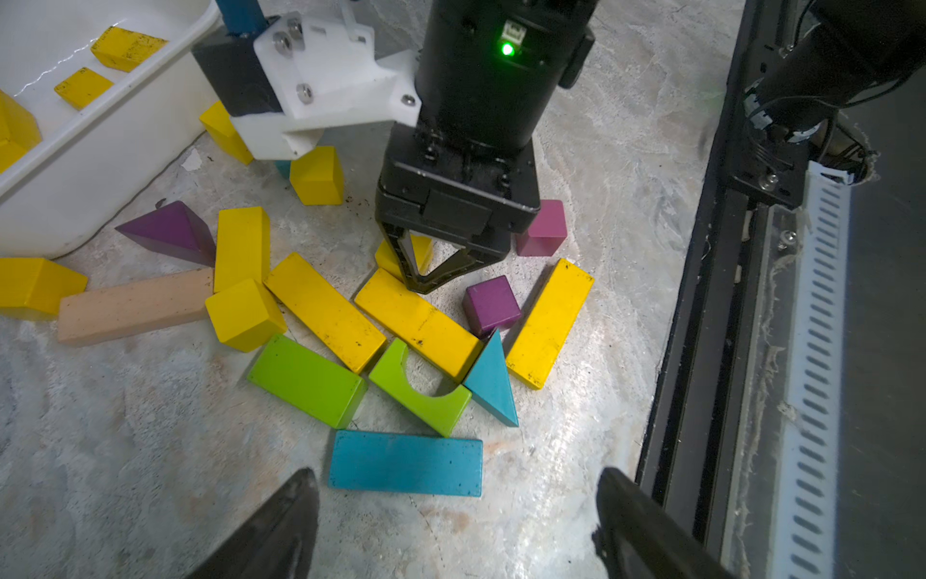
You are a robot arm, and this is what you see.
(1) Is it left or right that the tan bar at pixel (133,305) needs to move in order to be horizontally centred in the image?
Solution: right
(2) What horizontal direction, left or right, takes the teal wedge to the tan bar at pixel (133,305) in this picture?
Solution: left
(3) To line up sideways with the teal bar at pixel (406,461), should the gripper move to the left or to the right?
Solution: left
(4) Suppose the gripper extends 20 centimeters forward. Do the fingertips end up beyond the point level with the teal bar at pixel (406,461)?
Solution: yes
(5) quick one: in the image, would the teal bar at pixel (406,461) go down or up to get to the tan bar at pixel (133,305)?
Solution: up
